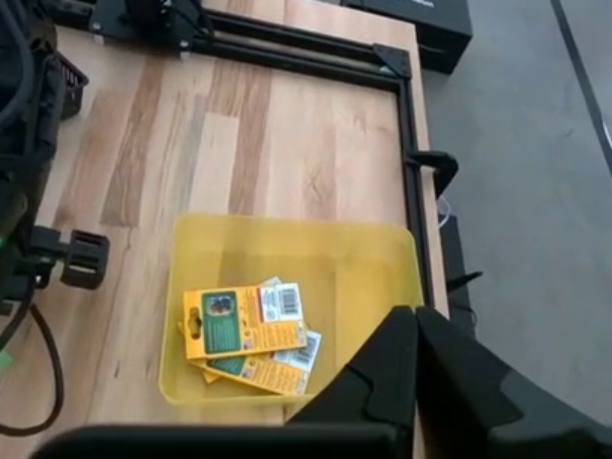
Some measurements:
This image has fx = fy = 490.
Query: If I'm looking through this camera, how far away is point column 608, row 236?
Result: approx. 189.2 centimeters
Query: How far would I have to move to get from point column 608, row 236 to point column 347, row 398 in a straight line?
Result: approx. 221.9 centimeters
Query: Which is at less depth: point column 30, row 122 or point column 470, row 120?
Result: point column 30, row 122
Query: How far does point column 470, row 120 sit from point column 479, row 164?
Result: approx. 23.9 centimeters
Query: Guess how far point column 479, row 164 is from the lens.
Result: approx. 195.4 centimeters
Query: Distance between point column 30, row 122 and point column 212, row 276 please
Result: approx. 25.2 centimeters
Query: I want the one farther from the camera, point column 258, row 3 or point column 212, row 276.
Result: point column 258, row 3
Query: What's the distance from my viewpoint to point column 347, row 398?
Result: approx. 6.5 centimeters
